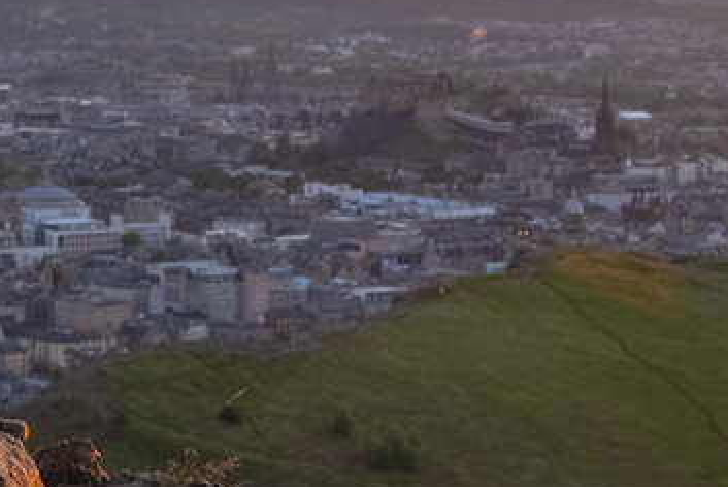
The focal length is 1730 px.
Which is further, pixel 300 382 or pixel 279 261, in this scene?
pixel 279 261

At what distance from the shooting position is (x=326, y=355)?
76.2 ft

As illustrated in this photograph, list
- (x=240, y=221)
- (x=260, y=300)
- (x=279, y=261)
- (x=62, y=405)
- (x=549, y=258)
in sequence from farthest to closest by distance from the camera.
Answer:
1. (x=240, y=221)
2. (x=279, y=261)
3. (x=260, y=300)
4. (x=549, y=258)
5. (x=62, y=405)

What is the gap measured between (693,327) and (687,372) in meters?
2.07

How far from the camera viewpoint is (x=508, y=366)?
24.7m

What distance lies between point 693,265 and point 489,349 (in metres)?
8.69

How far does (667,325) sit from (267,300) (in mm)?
24908

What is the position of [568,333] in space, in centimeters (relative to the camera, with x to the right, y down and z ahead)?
(306, 135, 2647)

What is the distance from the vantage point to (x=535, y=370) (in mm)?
24733

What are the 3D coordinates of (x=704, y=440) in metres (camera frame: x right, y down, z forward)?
(4.60, 2.67, 24.04)

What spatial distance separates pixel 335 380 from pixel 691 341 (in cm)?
751

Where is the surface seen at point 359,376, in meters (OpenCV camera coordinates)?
(-0.06, 1.74, 22.74)

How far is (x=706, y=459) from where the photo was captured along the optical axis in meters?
23.3

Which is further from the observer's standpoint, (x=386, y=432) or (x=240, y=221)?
(x=240, y=221)

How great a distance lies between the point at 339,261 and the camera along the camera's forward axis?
200ft

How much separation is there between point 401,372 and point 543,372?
238 centimetres

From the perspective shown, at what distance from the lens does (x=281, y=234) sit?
2802 inches

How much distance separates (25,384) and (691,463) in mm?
15982

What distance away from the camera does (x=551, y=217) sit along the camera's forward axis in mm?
75969

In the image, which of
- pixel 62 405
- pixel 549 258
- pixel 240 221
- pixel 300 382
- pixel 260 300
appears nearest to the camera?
pixel 62 405

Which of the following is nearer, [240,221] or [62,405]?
[62,405]

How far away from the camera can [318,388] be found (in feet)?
72.4

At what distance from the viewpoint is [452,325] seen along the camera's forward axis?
25774 mm
